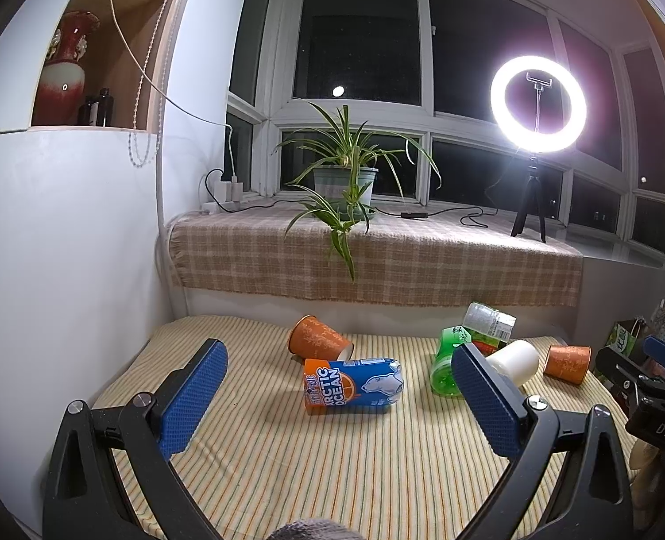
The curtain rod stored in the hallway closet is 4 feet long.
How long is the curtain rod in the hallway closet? The curtain rod is 4 feet long.
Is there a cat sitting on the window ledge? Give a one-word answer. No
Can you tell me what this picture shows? A gripper reaches over a striped cloth scattered with cups and other containers, in front of a window ledge holding a potted plant and a glowing ring light at night.
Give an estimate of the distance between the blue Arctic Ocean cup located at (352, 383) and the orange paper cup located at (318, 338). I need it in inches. 4.2 inches
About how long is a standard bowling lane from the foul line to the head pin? A standard bowling lane is 60 feet, or about 18.3 meters, from the foul line to the head pin.
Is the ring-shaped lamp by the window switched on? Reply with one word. Yes
